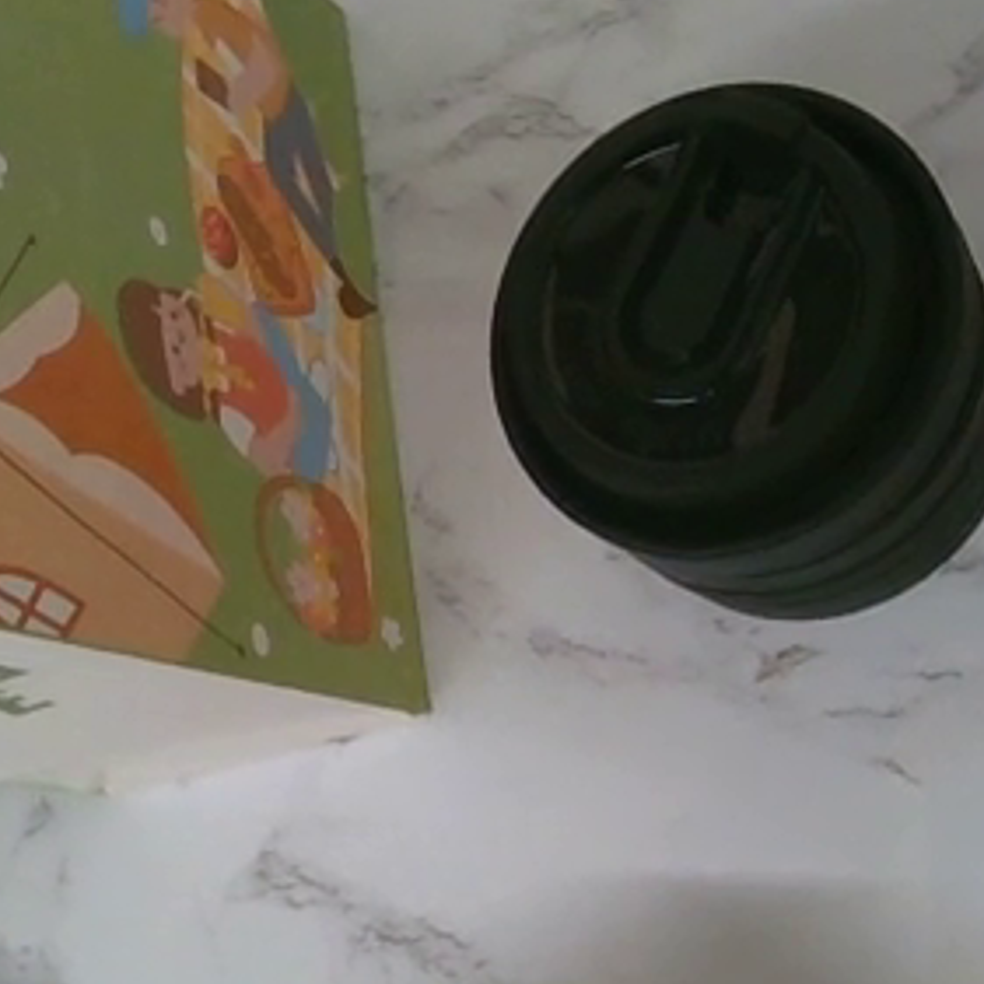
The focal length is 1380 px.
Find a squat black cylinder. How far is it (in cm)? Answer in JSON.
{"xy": [751, 358], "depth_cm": 24.0}
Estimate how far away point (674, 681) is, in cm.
31.4
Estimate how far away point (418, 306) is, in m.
0.36
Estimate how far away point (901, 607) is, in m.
0.29
